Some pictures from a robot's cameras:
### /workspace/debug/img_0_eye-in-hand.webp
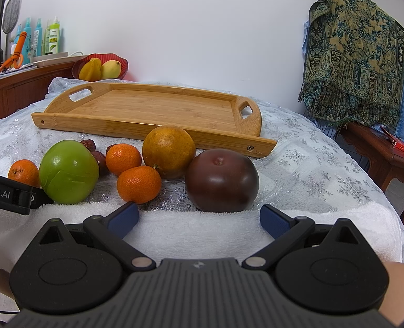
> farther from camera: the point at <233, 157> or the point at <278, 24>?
The point at <278, 24>.
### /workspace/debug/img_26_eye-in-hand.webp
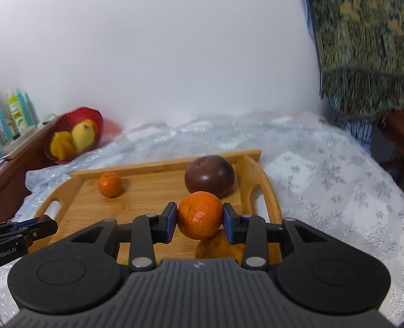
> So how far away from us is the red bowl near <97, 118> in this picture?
53.9 centimetres.
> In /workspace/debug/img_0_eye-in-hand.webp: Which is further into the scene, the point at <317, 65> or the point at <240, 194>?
The point at <317, 65>.
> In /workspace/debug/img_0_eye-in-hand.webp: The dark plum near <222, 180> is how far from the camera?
15.1 centimetres.
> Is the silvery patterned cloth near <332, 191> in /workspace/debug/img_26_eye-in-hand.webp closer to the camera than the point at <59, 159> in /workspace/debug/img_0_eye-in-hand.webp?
No.
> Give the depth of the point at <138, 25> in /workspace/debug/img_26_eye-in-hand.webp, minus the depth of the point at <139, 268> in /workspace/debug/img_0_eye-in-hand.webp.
39.7 centimetres.
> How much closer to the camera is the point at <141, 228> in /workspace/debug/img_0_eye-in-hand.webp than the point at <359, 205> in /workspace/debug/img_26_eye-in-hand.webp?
7.3 centimetres.
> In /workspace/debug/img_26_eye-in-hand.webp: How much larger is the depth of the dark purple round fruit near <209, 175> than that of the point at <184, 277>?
18.6 centimetres.
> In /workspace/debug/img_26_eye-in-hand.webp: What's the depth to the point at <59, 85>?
55.1 centimetres.
